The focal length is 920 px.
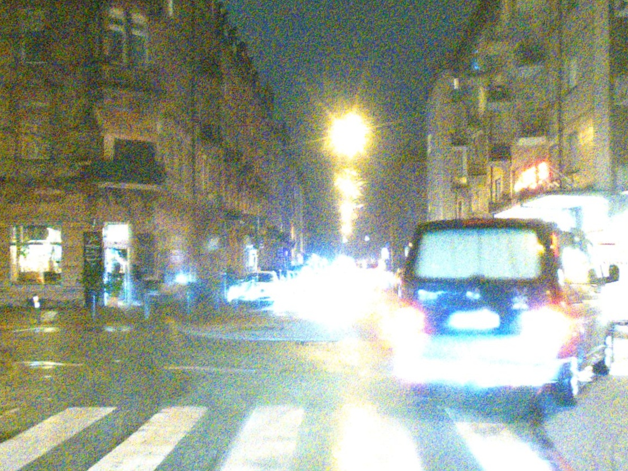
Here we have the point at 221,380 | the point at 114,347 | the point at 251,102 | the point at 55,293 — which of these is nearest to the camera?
the point at 221,380

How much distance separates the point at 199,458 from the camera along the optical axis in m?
7.20

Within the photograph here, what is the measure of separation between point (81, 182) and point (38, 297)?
24.5 ft

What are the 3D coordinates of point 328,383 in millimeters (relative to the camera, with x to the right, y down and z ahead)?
(174, 1757, 11333)

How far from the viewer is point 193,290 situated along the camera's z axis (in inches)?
1764

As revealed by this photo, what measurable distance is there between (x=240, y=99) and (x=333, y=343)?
53817mm

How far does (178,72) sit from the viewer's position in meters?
44.5

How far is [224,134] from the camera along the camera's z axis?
5982 cm

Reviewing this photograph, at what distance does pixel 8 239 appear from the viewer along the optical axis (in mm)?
35344

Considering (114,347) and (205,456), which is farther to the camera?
(114,347)

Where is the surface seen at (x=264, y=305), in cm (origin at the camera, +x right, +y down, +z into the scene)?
(-204, 274, 3762)

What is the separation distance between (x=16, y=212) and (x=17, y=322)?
7763mm

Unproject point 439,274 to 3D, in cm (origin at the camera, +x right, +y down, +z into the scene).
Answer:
(130, 38, 942)

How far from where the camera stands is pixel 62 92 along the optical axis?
35402mm

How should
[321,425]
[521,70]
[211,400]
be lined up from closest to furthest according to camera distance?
[321,425]
[211,400]
[521,70]

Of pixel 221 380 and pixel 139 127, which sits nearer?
pixel 221 380

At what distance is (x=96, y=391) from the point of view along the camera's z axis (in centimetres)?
1091

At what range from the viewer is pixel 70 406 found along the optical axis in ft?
32.2

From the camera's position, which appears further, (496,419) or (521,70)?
(521,70)

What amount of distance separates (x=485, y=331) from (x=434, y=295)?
2.05ft

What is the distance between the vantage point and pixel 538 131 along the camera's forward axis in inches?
1526

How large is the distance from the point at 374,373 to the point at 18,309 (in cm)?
1879

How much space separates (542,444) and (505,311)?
1.30m
